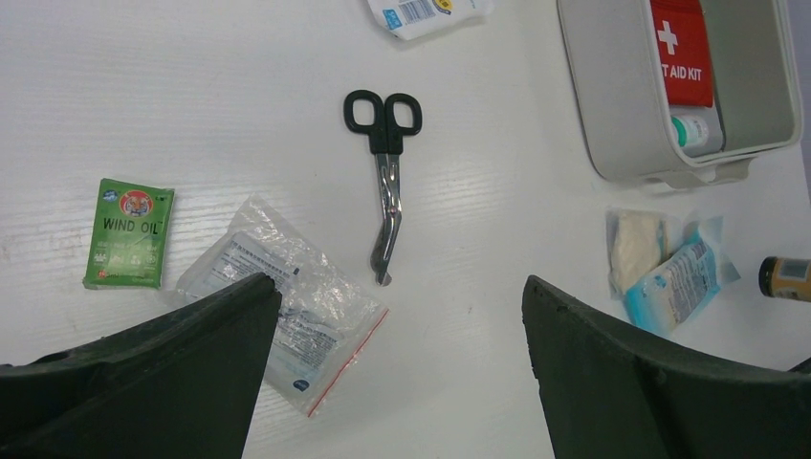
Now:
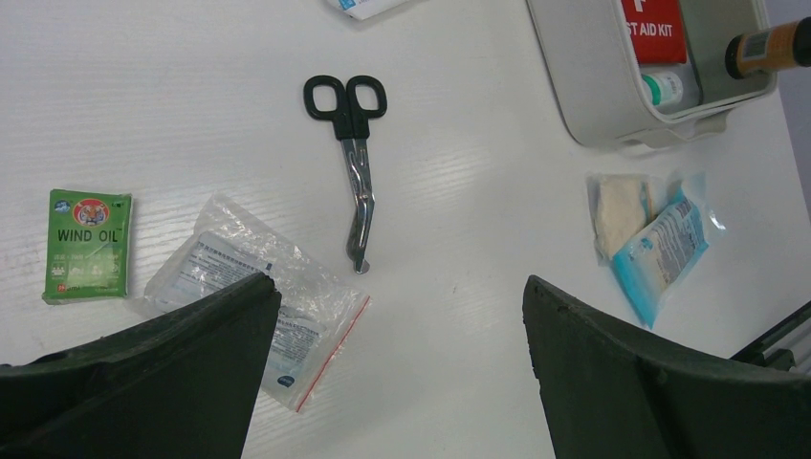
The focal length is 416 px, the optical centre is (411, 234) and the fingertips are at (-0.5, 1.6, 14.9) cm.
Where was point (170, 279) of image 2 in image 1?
[202, 275]
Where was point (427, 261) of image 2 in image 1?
[446, 279]
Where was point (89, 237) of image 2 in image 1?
[132, 227]
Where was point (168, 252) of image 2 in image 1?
[202, 248]
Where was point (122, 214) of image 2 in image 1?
[164, 208]
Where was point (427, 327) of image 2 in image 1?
[440, 344]
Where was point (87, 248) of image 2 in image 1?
[129, 237]
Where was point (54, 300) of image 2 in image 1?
[93, 285]
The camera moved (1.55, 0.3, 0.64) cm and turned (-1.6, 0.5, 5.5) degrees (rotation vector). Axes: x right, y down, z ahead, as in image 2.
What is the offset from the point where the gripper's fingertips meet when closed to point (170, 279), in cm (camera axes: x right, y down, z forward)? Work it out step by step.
Same point in image 1: (202, 275)
Lens distortion: small
Without the rotation = (202, 275) rotated by (1.6, -0.5, -5.5) degrees = (202, 283)
Parallax in x = 202 - 170 = 32 px
Pixels from centre = 202 - 411 = -209 px
Depth = (focal length · move right - pixels from centre · move ahead) / parallax = (416 · 1.55 - (-209) · 0.64) / 32 = (644.8 - (-133.76)) / 32 = 778.56 / 32 = 24.3 cm
Right of the camera = (x - centre x) · depth / focal length = (170 - 411) · 24.3 / 416 = -14.1 cm
Down from the camera = (y - centre y) · depth / focal length = (279 - 234) · 24.3 / 416 = 2.6 cm
From the fingertips = (right, down, depth) - fingertips = (-14.1, 2.6, 24.3) - (-0.5, 1.6, 14.9) = (-13.6, 1.0, 9.4) cm
Is that point where the fingertips would close? no
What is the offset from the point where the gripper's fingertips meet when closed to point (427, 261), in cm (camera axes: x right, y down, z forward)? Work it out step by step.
Same point in image 1: (446, 279)
Lens distortion: small
Without the rotation = (446, 279) rotated by (1.6, -0.5, -5.5) degrees = (446, 264)
Parallax in x = 446 - 427 = 19 px
Pixels from centre = 446 - 411 = 35 px
Depth = (focal length · move right - pixels from centre · move ahead) / parallax = (416 · 1.55 - 35 · 0.64) / 19 = (644.8 - 22.4) / 19 = 622.4 / 19 = 32.8 cm
Right of the camera = (x - centre x) · depth / focal length = (427 - 411) · 32.8 / 416 = 1.3 cm
Down from the camera = (y - centre y) · depth / focal length = (261 - 234) · 32.8 / 416 = 2.1 cm
From the fingertips = (right, down, depth) - fingertips = (1.3, 2.1, 32.8) - (-0.5, 1.6, 14.9) = (1.8, 0.5, 17.9) cm
Is that point where the fingertips would close? no
